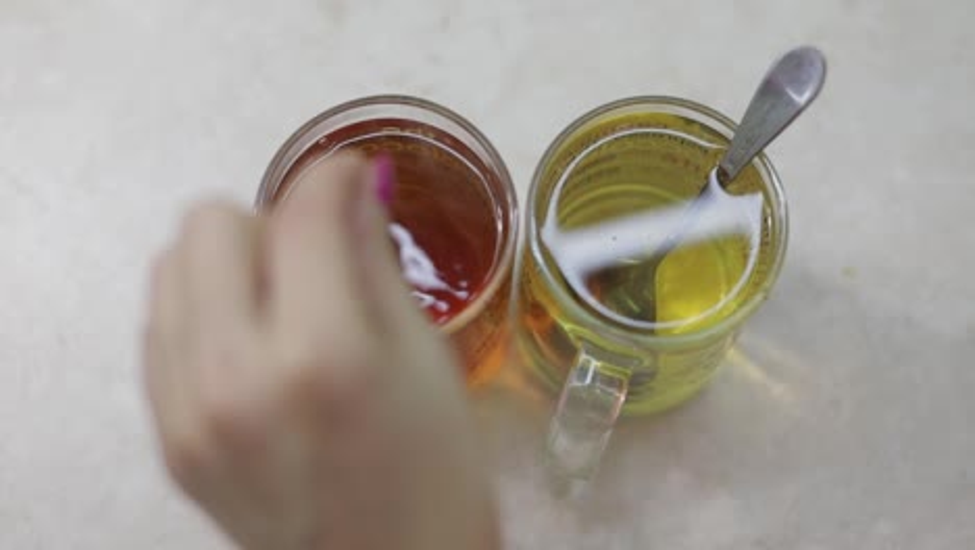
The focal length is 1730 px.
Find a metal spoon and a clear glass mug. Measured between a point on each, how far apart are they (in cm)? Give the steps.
Metal spoon: pixel (736, 157), depth ~ 49.8 cm
Clear glass mug: pixel (638, 294), depth ~ 51.8 cm
Difference in the image plane ~ 4.8 cm
Depth difference = 51.8 - 49.8 = 2.0 cm
Straight-line distance = sqrt(difference in the image plane**2 + depth difference**2) = sqrt(4.8**2 + 2.0**2) = 5.2 cm
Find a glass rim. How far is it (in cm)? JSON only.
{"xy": [711, 123], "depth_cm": 51.1}
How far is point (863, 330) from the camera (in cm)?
54.9
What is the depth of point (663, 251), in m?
0.519
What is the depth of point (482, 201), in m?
0.521
